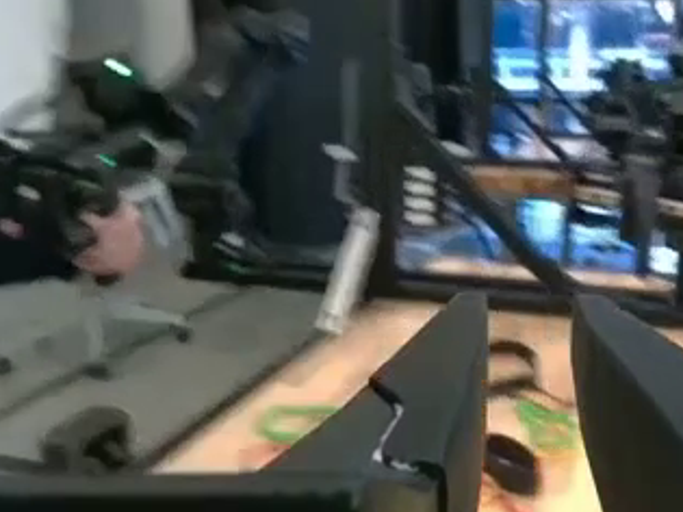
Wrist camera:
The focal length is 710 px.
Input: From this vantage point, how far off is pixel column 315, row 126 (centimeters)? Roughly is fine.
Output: 365 centimeters
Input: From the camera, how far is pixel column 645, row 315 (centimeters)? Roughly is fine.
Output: 71 centimeters
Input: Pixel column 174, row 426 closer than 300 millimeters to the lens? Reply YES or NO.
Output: NO
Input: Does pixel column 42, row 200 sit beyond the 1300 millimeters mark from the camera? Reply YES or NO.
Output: NO
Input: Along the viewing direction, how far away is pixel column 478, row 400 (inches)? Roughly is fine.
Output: 3 inches
